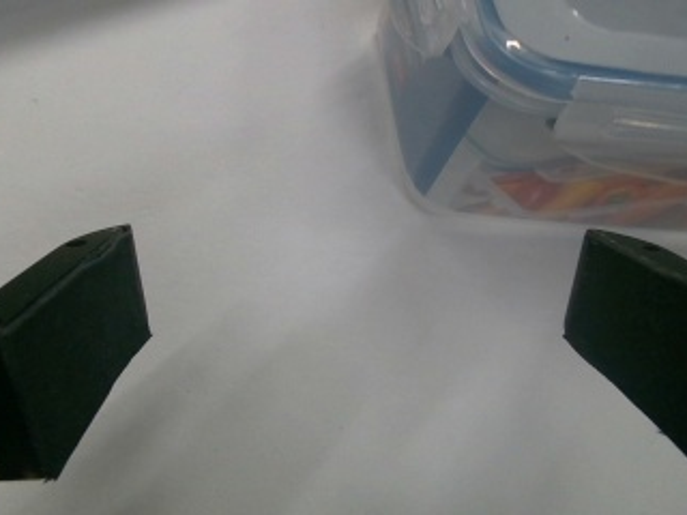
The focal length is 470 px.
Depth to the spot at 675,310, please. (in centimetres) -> approximately 7.5 cm
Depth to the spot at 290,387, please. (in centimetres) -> approximately 12.6 cm
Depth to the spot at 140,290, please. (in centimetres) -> approximately 8.9 cm
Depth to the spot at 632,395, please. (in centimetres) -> approximately 8.3 cm
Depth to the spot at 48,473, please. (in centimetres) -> approximately 6.2 cm
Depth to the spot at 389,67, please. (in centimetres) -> approximately 19.3 cm
